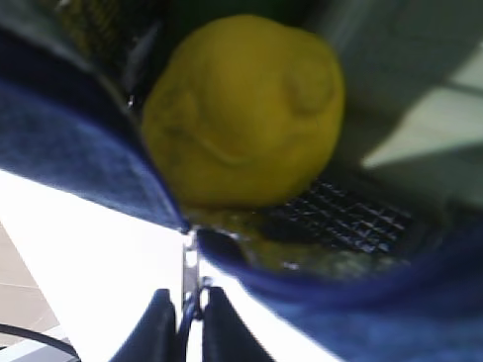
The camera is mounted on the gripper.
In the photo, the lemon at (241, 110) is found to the right of the gripper.
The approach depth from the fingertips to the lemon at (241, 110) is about 25mm.
